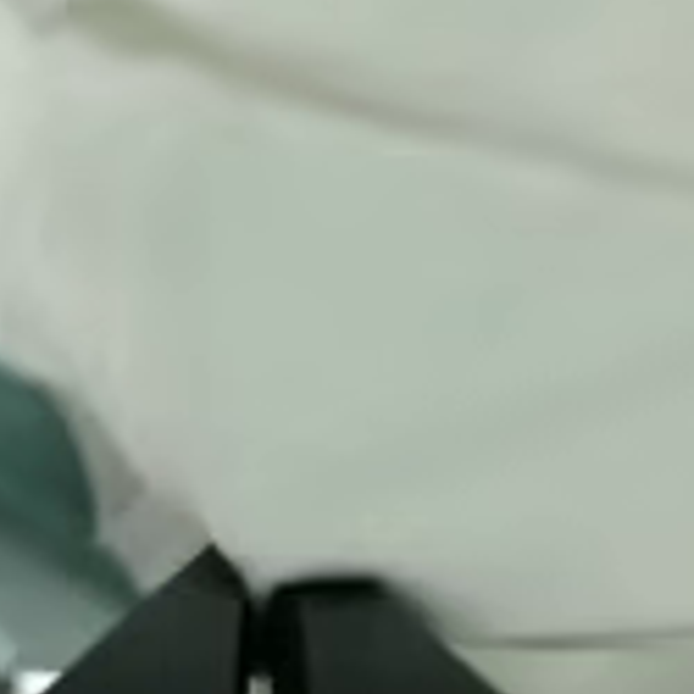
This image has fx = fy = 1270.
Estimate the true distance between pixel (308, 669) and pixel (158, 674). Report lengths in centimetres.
1.9 cm
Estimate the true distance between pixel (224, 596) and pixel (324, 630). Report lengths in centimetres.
1.5 cm
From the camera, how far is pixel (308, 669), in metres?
0.147 m
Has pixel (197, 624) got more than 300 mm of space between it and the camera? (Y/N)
N
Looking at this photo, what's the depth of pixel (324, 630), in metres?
0.155 m
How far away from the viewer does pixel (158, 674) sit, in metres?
0.138 m
